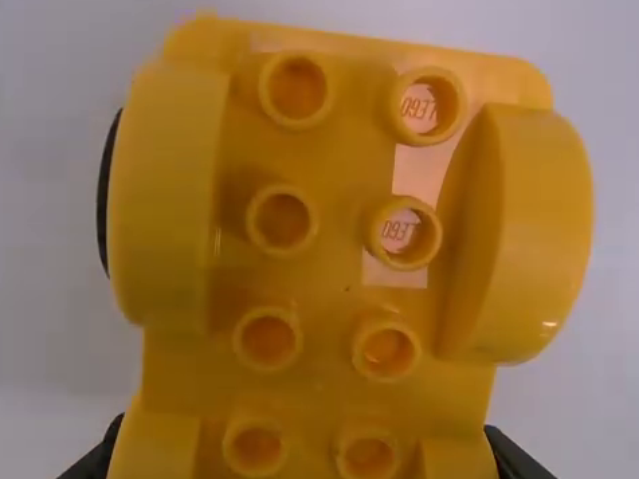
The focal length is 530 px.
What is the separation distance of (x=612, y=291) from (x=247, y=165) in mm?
108

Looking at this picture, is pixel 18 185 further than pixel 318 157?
Yes

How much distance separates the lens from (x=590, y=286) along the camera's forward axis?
0.433ft

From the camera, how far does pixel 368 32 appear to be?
4.39 inches

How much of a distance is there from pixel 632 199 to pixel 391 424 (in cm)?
9.0

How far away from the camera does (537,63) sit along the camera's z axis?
116 mm

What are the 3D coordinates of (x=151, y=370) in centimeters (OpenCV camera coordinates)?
(-2.4, 1.8, 7.1)

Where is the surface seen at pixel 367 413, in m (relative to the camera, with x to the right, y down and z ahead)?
(0.007, 0.025, 0.074)

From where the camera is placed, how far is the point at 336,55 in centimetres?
6.8

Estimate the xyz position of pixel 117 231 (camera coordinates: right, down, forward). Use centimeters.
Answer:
(-2.4, -0.1, 6.0)

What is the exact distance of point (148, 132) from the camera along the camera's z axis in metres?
0.060

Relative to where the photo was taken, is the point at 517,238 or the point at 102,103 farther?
the point at 102,103

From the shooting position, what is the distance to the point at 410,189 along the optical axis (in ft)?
0.230

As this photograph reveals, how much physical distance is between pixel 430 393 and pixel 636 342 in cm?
9.2

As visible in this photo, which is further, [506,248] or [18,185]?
[18,185]

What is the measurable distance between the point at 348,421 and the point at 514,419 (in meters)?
0.086

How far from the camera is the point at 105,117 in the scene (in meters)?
0.111

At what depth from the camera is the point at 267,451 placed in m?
0.072

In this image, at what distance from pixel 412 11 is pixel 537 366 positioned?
0.092 metres

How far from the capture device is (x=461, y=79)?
0.071 metres
